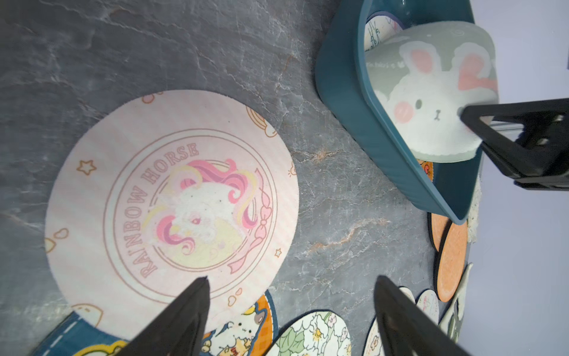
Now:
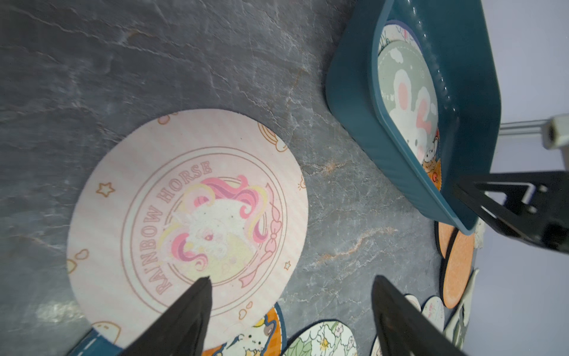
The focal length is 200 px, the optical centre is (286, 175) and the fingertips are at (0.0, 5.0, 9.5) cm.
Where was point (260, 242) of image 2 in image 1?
[249, 228]
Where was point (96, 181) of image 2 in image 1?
[76, 158]
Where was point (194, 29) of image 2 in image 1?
[179, 9]
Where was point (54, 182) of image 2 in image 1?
[31, 158]
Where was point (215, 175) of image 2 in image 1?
[202, 158]
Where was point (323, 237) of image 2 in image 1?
[314, 226]
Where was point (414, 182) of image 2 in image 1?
[407, 172]
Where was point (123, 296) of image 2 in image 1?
[105, 278]
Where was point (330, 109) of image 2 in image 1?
[320, 96]
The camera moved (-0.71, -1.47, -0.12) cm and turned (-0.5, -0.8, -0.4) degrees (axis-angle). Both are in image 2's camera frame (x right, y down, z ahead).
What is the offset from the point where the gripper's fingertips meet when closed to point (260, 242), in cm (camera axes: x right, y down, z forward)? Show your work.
In image 1: (249, 228)
Lens distortion: small
Without the rotation = (249, 228) rotated by (0.5, 0.8, 0.4) degrees = (252, 226)
Parallax in y = 226 - 242 = -16 px
Pixels from centre = 226 - 175 = 51 px
Depth = (focal length · move down - pixels from centre · move ahead) / parallax = (200 · (-1.47) - 51 · (-0.12)) / (-16) = (-294 - (-6.12)) / (-16) = -287.88 / (-16) = 18.0 cm
Right of the camera ≈ -2.3 cm
Down from the camera ≈ 5.7 cm
Offset = (right, down, depth) - fingertips = (-2.3, 5.7, 18.0) - (0.0, 5.0, 9.5) = (-2.3, 0.7, 8.5) cm
Is that point where the fingertips would close? no
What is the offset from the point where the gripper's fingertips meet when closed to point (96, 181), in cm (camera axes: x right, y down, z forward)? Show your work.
In image 1: (76, 158)
Lens distortion: small
Without the rotation = (76, 158) rotated by (0.5, 0.8, 0.4) degrees = (82, 155)
Parallax in y = 155 - 181 = -26 px
Pixels from centre = 155 - 175 = -20 px
Depth = (focal length · move down - pixels from centre · move ahead) / parallax = (200 · (-1.47) - (-20) · (-0.12)) / (-26) = (-294 - 2.4) / (-26) = -296.4 / (-26) = 11.4 cm
Right of the camera = (x - centre x) · depth / focal length = (96 - 286) · 11.4 / 200 = -10.8 cm
Down from the camera = (y - centre y) · depth / focal length = (181 - 175) · 11.4 / 200 = 0.3 cm
Offset = (right, down, depth) - fingertips = (-10.8, 0.3, 11.4) - (0.0, 5.0, 9.5) = (-10.8, -4.7, 1.9) cm
Is that point where the fingertips would close? no
